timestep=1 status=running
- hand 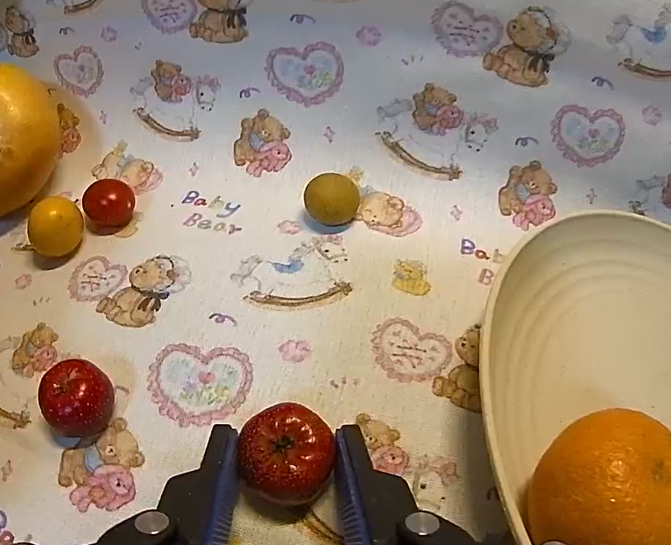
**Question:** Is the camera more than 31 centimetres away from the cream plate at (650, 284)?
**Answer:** Nope.

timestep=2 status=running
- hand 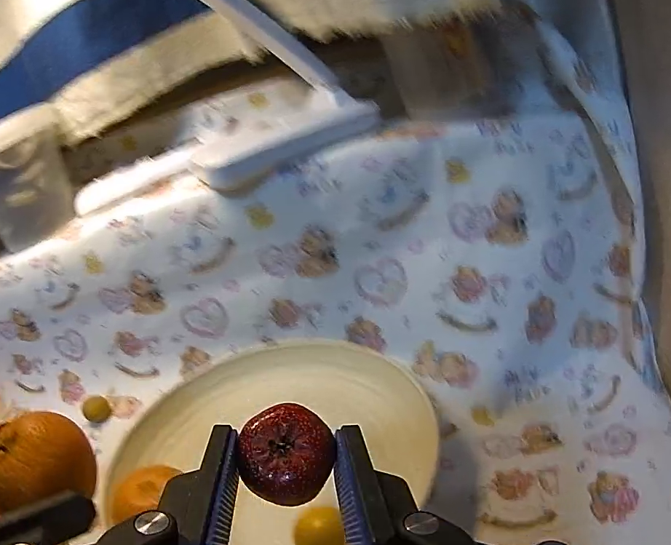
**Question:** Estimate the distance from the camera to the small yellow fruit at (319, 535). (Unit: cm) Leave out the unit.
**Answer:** 17.3

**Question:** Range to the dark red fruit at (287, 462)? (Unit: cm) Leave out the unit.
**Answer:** 10.9

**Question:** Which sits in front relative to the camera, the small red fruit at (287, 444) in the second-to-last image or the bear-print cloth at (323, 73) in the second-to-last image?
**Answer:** small red fruit

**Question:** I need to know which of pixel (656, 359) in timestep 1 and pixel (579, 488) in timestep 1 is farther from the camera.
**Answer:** pixel (656, 359) in timestep 1

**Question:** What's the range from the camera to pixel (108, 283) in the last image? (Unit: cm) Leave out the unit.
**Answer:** 30.8

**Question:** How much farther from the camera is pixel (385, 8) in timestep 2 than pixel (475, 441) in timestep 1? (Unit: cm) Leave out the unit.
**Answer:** 7.7

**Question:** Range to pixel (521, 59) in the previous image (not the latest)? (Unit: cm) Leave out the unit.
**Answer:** 16.4

